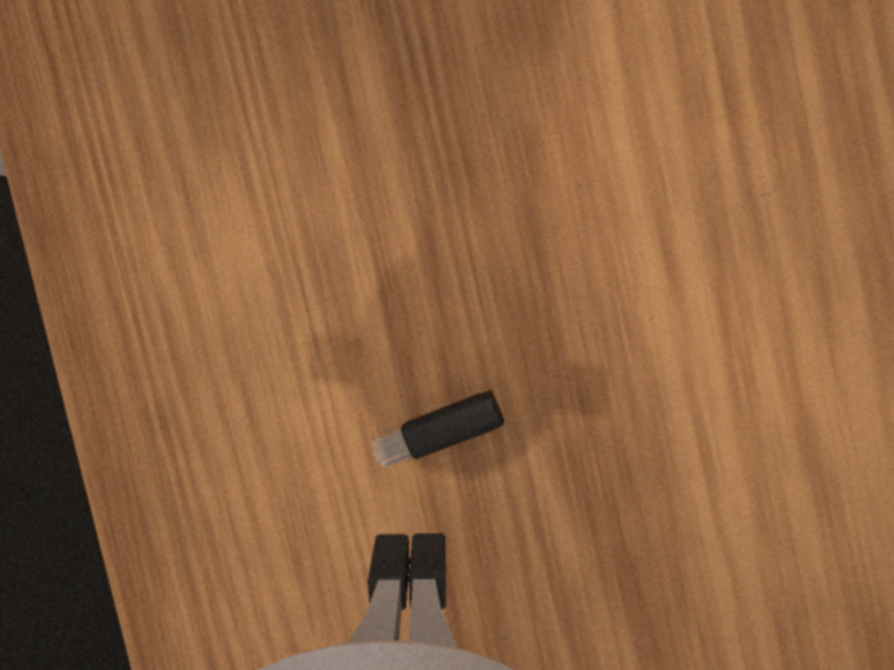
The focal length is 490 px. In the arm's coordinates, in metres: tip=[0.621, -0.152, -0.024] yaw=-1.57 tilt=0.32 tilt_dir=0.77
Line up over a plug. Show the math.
Plug: at (440, 429)
Going straight down, the gripper lands at: (456, 467)
Error right in the image: about -0.003 m
Error up in the image: about 0.020 m
Image right, in the arm's axes = (cos(yaw), sin(yaw)) = (cos(-1.57), sin(-1.57)) = (0.001, -1.000)
Image up, in the arm's axes = (-sin(yaw), cos(yaw)) = (1.000, 0.001)
Move = error right * image right + error up * image up = -0.003 * (0.001, -1.000) + 0.020 * (1.000, 0.001) = (0.020, 0.003) m
New position = tip + move = (0.621, -0.152) + (0.020, 0.003) = (0.641, -0.149) m
Length of the move = sqrt(0.020^2 + 0.003^2) = 0.02022 m
Lined up before the move (within 0.02 m)? 0.02022 >= 0.02, so no
